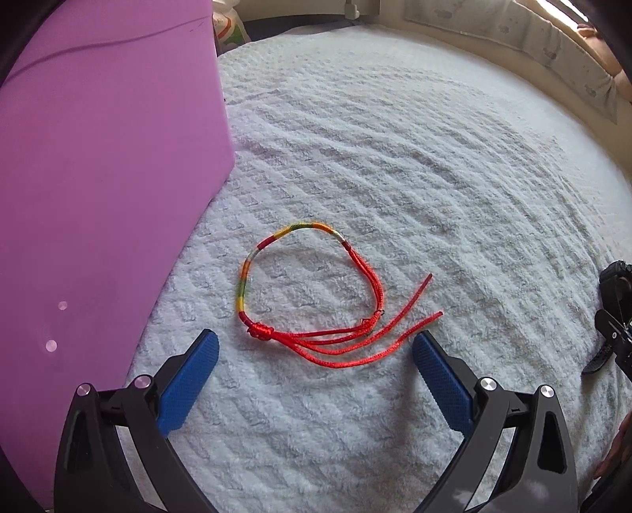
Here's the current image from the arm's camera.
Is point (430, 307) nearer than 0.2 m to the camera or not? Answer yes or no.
Yes.

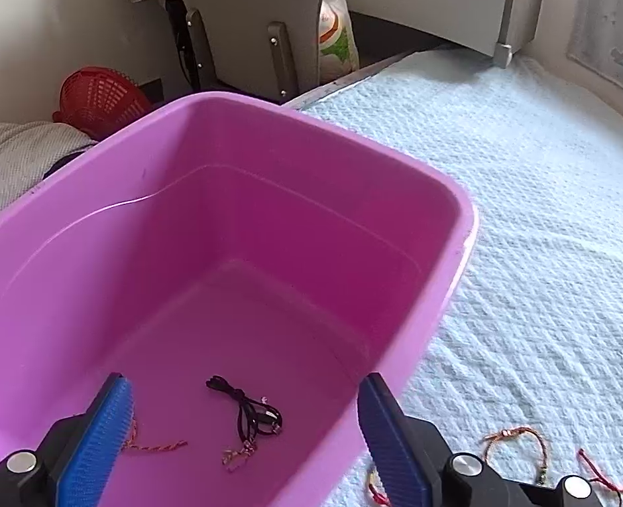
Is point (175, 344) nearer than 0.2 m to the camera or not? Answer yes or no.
No.

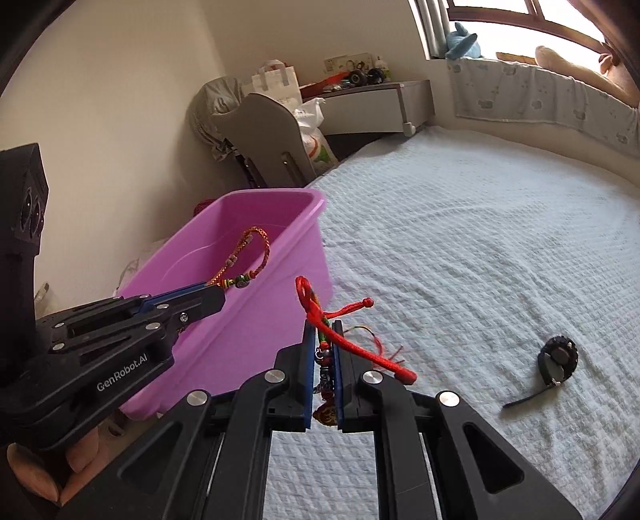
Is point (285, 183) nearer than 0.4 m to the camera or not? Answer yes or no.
No.

